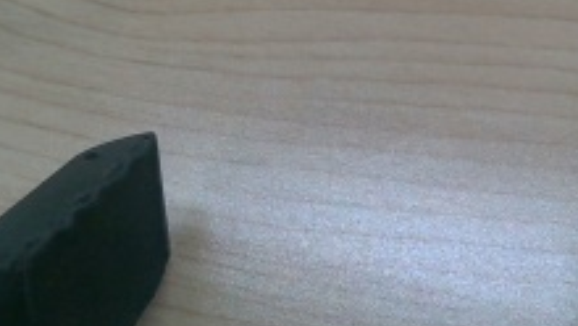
Question: Need depth of pixel (169, 132) from the camera. Tell me briefly.
Answer: Its depth is about 115 millimeters.

Question: How far from the camera would you say pixel (222, 3) is? Tell me briefly.
Answer: Roughly 127 millimeters.

Question: For this image, determine the depth of pixel (82, 90). Tell me briefly.
Answer: 122 millimeters from the camera.

Question: Camera distance of pixel (471, 172)? Tell me briefly.
Answer: That's 105 millimeters.

Question: Roughly how far is pixel (256, 211) from pixel (169, 132) in the actual scene? Tell me briefly.
Answer: They're about 24 millimeters apart.

Question: Find the distance between pixel (311, 166) and the camera. Tell me briefly.
Answer: I'd estimate 109 millimeters.

Question: I need the actual distance from pixel (290, 316) to pixel (82, 90), not the on-screen one. Tell me briefly.
Answer: Straight line: 63 millimeters.

Question: depth from camera for pixel (256, 211)
Tell me briefly.
Answer: 107 millimeters.

